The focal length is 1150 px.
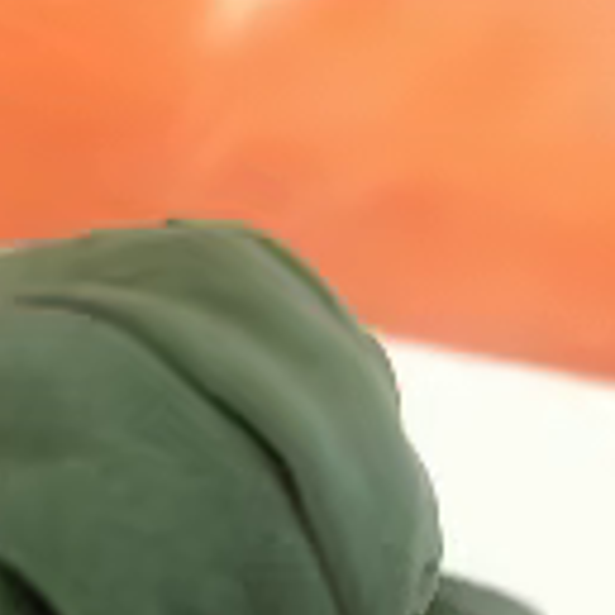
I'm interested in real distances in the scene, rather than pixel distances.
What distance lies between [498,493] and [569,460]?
66 mm

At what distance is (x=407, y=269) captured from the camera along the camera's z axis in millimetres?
768

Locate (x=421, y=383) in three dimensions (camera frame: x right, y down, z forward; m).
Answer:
(0.071, 0.048, 0.717)

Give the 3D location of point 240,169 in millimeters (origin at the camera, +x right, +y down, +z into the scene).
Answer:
(-42, -86, 725)

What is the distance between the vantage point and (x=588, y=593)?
0.696m

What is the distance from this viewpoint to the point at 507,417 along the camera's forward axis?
72.9 cm

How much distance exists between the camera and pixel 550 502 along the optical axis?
2.338ft

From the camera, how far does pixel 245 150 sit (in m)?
0.722

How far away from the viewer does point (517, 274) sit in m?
0.796

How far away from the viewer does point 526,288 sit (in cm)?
80.2

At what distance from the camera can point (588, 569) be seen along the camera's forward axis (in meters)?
0.703

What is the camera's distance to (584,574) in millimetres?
701

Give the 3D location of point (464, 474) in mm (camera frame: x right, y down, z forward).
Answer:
(96, 101, 693)

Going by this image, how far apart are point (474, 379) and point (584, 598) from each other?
0.153m
